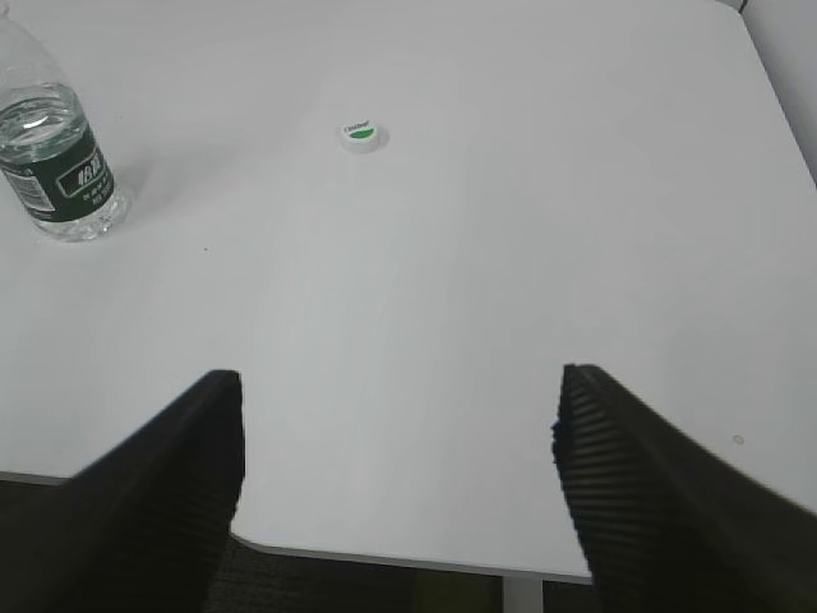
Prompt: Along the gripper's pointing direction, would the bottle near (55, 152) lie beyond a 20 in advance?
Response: No.

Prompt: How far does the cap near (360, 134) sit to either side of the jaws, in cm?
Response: Left 2.8 cm.

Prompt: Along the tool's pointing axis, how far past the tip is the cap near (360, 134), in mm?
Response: Around 408 mm.

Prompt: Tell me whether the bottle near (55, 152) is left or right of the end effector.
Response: Left.

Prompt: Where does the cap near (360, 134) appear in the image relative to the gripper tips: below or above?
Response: Above.

